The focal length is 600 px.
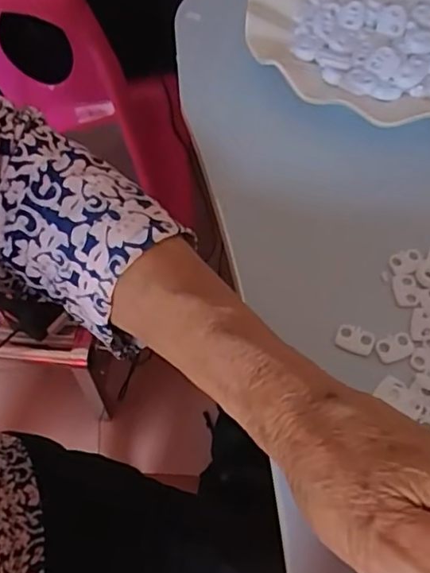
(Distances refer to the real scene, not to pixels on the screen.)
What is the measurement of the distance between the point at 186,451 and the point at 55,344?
32.3 cm

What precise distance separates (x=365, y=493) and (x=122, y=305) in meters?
0.14

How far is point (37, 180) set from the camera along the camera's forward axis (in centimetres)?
29.2

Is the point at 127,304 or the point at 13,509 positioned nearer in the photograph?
the point at 127,304

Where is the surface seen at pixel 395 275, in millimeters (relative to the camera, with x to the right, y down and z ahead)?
(93, -5, 305)

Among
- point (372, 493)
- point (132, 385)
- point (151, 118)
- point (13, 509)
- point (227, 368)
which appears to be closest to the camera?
point (372, 493)

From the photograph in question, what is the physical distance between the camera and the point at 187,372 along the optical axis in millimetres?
258

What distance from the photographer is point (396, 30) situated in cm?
38.1

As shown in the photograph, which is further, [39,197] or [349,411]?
[39,197]

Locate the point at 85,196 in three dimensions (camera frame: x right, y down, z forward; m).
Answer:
(-0.060, -0.042, 0.287)

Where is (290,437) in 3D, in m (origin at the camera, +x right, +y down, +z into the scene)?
(0.026, 0.051, 0.199)

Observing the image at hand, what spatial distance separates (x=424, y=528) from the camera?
167mm

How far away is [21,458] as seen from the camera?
0.40 m

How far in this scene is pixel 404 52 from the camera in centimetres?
36.9

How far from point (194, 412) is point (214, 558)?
0.57 m

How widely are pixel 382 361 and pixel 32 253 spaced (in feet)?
0.57

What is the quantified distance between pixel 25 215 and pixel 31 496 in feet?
0.64

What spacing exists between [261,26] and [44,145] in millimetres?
167

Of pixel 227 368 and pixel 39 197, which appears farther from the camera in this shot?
pixel 39 197

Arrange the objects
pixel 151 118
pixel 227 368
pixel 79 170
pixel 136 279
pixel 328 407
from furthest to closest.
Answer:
pixel 151 118
pixel 79 170
pixel 136 279
pixel 227 368
pixel 328 407

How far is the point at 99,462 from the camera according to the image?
1.639 feet

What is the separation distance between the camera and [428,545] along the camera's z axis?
164mm

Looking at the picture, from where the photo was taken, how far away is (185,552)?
18.63 inches
